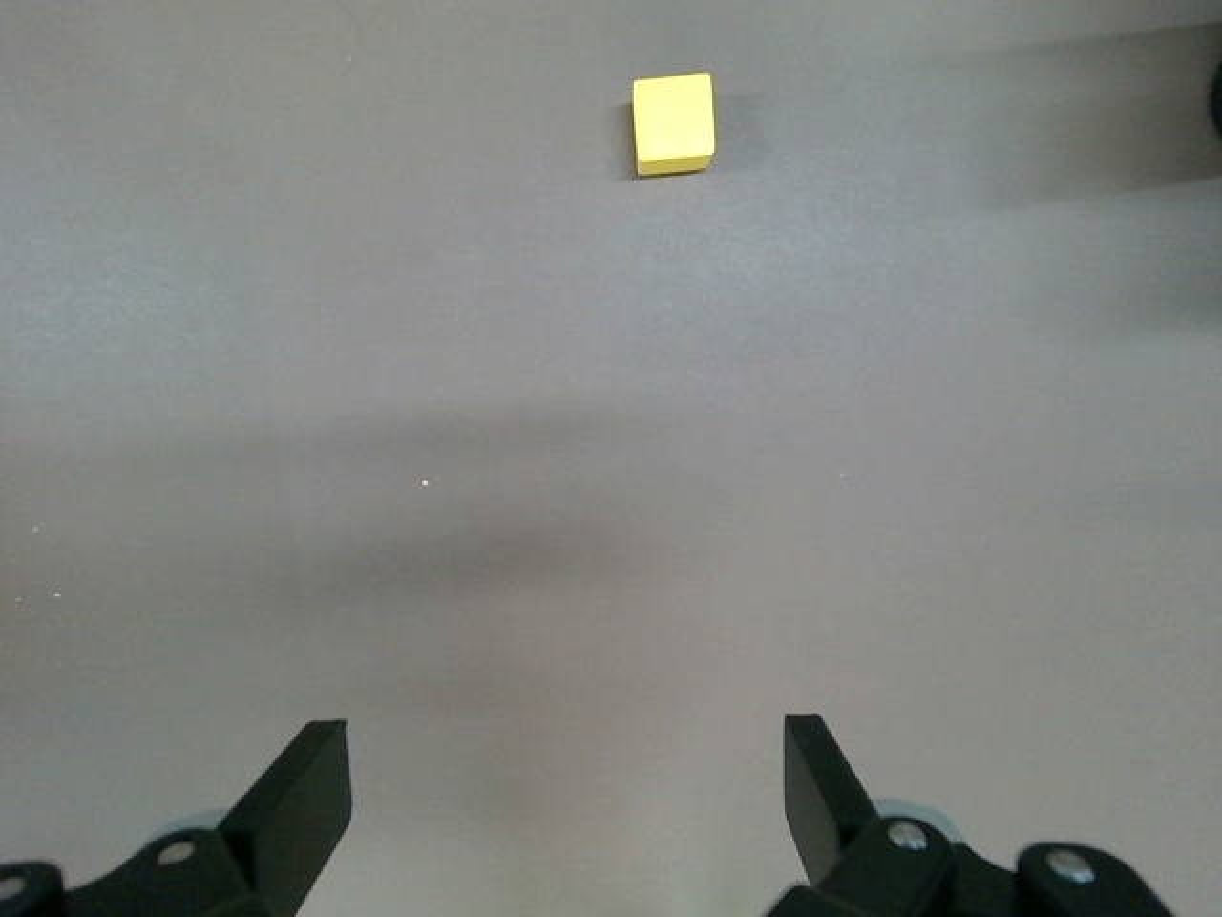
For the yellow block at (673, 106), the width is 4.9 cm.
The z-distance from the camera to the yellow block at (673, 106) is 46.2 cm.
